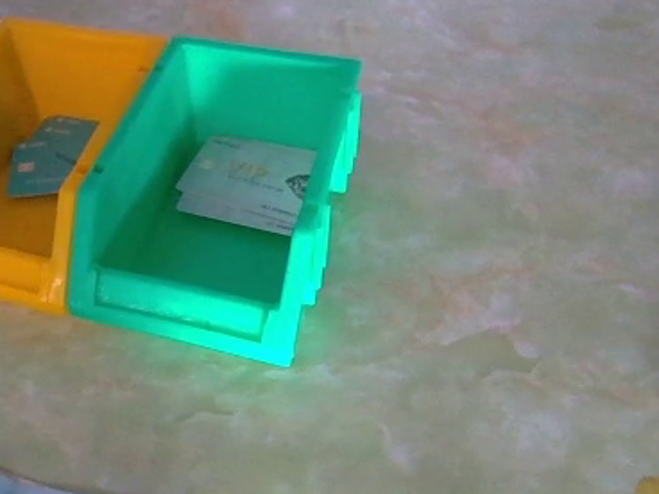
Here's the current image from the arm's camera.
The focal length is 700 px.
Question: I want to know how far the point at [70, 110] is from the camera. (in mm)
Answer: 479

Question: Is the camera closer to the point at [110, 330] than to the point at [11, 493]? Write 1 for yes and 0 for no.
Answer: 0

Question: Estimate the camera's range to the point at [17, 405]. (in mm)
Answer: 350

Question: What depth would a depth sensor at the camera report for the point at [22, 342]? (in mm)
Answer: 375

